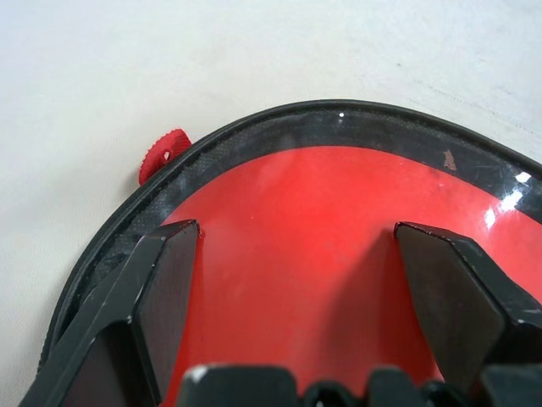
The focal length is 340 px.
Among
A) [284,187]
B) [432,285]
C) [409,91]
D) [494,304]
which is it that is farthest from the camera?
[409,91]

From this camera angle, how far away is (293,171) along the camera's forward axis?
0.119 m

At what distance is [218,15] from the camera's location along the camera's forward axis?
17.5cm

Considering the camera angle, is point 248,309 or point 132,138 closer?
point 248,309

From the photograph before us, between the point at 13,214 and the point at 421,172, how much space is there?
0.141 metres

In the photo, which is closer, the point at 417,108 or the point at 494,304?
the point at 494,304

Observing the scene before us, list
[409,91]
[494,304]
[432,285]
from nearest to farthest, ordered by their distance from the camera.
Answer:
[494,304], [432,285], [409,91]

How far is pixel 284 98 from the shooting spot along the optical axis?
5.84 inches

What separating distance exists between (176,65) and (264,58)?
4.2 cm

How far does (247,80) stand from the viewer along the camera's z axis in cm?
15.3

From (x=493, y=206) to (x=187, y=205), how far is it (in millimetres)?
104

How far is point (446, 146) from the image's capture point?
126 millimetres

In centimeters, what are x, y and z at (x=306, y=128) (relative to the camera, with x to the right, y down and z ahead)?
(1.3, -2.8, 12.6)

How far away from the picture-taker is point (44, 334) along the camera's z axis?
3.52 inches

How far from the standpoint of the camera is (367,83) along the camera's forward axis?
157mm

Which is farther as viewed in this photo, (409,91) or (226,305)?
(409,91)

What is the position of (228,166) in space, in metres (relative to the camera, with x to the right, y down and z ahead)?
(-0.015, -0.013, 0.117)

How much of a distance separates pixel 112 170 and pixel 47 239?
32mm

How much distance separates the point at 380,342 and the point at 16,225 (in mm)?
117

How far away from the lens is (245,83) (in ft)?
0.499

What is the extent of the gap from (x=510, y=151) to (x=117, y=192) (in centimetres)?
14.2

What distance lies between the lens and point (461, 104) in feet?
0.504

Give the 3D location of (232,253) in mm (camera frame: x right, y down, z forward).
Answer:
(-12, 15, 103)
